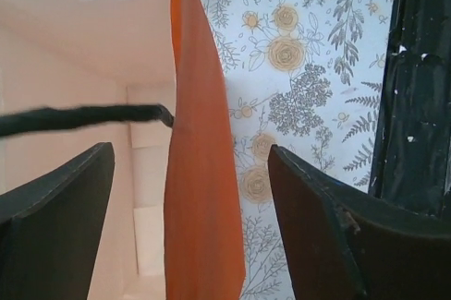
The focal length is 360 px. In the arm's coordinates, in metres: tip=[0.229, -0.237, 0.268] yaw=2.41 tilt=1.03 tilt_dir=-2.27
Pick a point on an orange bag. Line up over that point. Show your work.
Orange bag: at (50, 48)
Where the gripper would land: (209, 160)
Gap right in the image: about -0.098 m
Gap up in the image: about 0.070 m
Image right, in the arm's axes = (cos(yaw), sin(yaw)) = (cos(2.41), sin(2.41)) = (-0.744, 0.668)
Image up, in the arm's axes = (-sin(yaw), cos(yaw)) = (-0.668, -0.744)
Move = gap right * image right + gap up * image up = -0.098 * (-0.744, 0.668) + 0.070 * (-0.668, -0.744) = (0.026, -0.118) m
Goal = tip + move = (0.229, -0.237) + (0.026, -0.118) = (0.255, -0.355) m
Length of the move = sqrt(0.026^2 + (-0.118)^2) = 0.121 m
Lined up before the move (within 0.02 m)? 0.121 >= 0.02, so no
